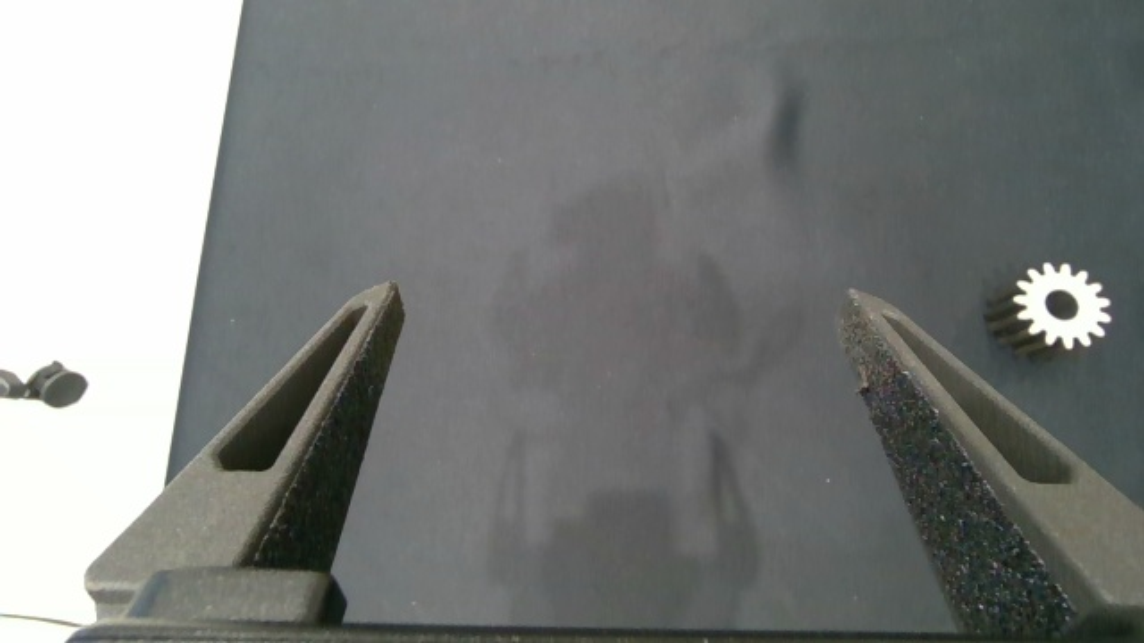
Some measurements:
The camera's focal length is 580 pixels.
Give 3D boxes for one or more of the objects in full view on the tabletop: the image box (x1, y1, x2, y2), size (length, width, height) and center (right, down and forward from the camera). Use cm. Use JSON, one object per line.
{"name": "silver metal gear", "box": [985, 263, 1110, 355], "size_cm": [4.4, 4.0, 2.8], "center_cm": [23.4, -0.4, 28.8]}

